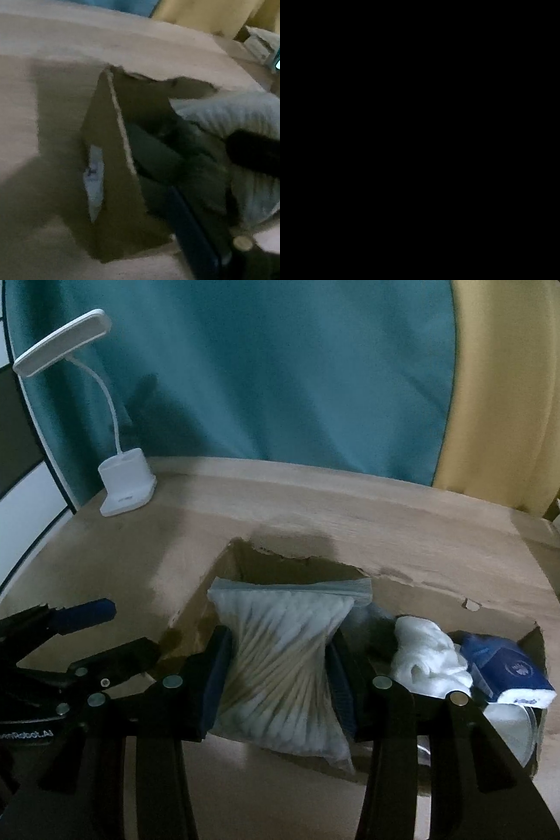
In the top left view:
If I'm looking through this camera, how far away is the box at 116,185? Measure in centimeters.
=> approx. 15.4 cm
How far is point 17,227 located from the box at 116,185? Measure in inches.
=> approx. 2.8 in
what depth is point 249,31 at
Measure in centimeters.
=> approx. 58.1 cm
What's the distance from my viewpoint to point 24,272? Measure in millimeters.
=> approx. 144 mm
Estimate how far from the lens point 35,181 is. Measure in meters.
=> approx. 0.185 m
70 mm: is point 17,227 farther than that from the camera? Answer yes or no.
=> yes
